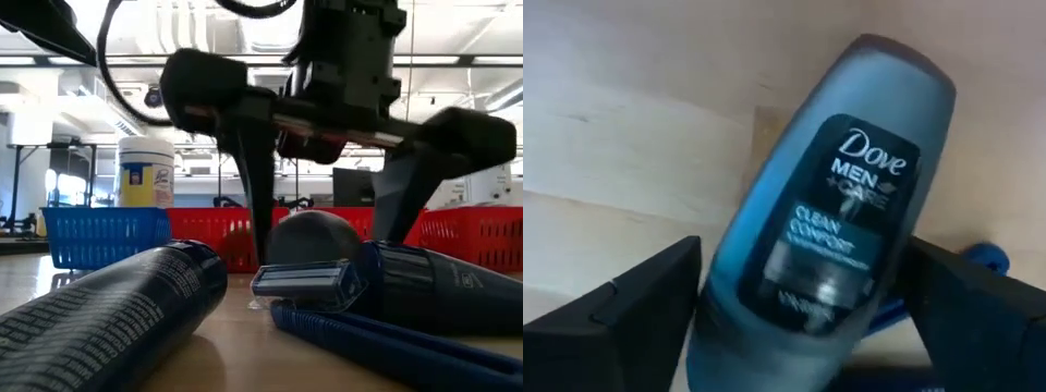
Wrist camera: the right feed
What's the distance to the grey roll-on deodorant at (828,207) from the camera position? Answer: The z-distance from the camera to the grey roll-on deodorant at (828,207) is 81 mm.
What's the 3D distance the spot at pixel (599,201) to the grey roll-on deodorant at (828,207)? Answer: The spot at pixel (599,201) and the grey roll-on deodorant at (828,207) sit about 89 mm from each other.
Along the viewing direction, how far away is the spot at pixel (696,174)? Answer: The camera is separated from the spot at pixel (696,174) by 117 mm.
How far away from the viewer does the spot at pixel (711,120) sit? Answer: The distance from the camera to the spot at pixel (711,120) comes out to 109 mm.
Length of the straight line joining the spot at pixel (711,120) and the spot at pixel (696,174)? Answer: Measured point to point, the spot at pixel (711,120) and the spot at pixel (696,174) are 19 mm apart.
